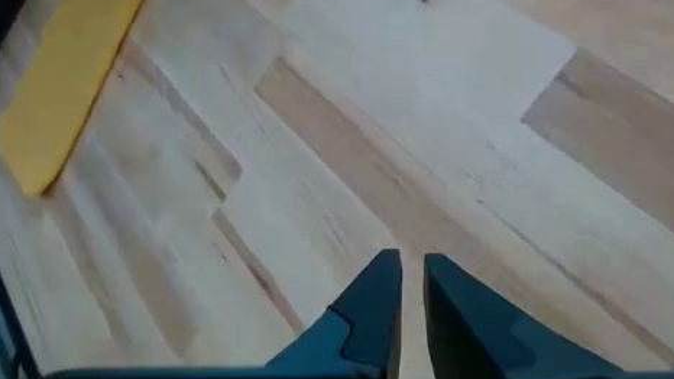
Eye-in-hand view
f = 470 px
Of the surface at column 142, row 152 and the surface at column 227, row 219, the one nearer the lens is the surface at column 227, row 219.
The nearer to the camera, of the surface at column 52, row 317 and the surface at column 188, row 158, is the surface at column 188, row 158.
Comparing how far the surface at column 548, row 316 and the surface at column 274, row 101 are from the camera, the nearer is the surface at column 548, row 316.
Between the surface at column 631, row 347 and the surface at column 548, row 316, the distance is 35 mm.
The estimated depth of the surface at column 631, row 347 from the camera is 192 mm.
